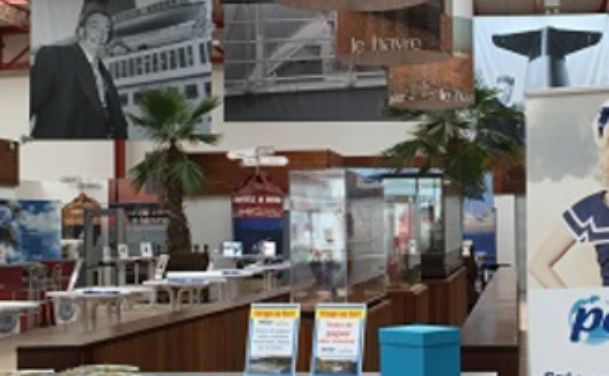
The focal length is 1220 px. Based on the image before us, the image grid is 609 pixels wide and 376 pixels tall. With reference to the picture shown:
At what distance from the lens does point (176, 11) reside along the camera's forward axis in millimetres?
18524

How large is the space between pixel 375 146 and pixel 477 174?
15.6 m

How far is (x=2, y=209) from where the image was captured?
19412 mm

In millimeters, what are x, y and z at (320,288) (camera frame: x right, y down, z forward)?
(100, 636, 7725)

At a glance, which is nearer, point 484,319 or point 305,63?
point 484,319

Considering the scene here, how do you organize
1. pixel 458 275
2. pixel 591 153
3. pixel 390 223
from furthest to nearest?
pixel 458 275, pixel 390 223, pixel 591 153

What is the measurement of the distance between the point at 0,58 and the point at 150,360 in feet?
86.7

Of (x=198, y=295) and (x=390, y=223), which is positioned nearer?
(x=390, y=223)

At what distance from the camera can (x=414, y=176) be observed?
12.7 metres

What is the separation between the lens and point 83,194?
25443mm

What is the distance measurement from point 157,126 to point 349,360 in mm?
17551

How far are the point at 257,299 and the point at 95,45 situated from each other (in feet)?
37.6

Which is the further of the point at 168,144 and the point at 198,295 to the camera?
the point at 168,144

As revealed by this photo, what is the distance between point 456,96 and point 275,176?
20.1m

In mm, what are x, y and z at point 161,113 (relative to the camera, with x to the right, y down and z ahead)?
(-2434, -1276, 21008)

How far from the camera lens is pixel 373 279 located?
363 inches

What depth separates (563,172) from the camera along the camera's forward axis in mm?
2874

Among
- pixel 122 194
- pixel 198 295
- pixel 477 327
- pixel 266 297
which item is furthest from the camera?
pixel 122 194

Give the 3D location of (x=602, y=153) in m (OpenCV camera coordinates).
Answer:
(0.70, -0.08, 2.84)

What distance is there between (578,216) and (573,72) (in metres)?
18.0

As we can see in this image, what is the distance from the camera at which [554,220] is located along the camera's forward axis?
2886mm

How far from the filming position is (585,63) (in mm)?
20316

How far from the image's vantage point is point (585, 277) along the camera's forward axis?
2.81 meters
